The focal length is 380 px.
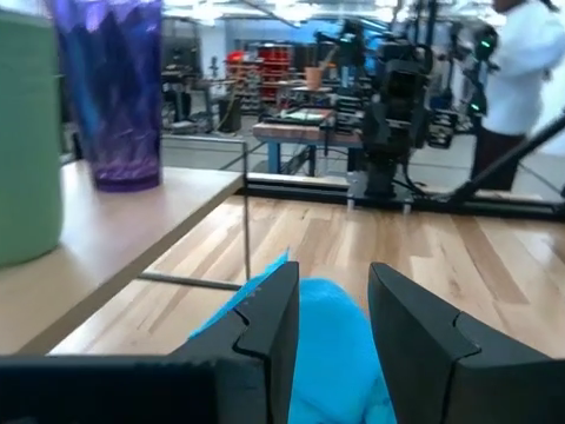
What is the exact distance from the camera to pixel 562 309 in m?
0.423

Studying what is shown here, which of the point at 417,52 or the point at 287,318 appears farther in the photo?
the point at 417,52

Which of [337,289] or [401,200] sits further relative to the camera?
[401,200]

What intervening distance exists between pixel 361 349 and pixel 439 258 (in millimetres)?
301

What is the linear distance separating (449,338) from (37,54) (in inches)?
8.85

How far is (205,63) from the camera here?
16.199 ft

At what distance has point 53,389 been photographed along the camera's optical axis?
3.6 cm

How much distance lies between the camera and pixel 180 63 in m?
4.942

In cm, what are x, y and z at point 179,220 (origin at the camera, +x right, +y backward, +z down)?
(-7.4, -28.1, 0.6)

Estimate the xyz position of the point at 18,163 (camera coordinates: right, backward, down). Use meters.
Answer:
(-0.134, -0.200, -0.025)

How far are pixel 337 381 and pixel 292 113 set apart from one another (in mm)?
2025

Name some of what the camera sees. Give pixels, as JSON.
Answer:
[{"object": "person", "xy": [520, 71]}]

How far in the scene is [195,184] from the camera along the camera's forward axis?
371mm

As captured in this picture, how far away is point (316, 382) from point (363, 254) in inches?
11.20

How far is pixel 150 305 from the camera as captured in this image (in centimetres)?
43.6

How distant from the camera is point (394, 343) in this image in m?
0.082

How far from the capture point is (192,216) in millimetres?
297

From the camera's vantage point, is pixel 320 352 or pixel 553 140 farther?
pixel 553 140
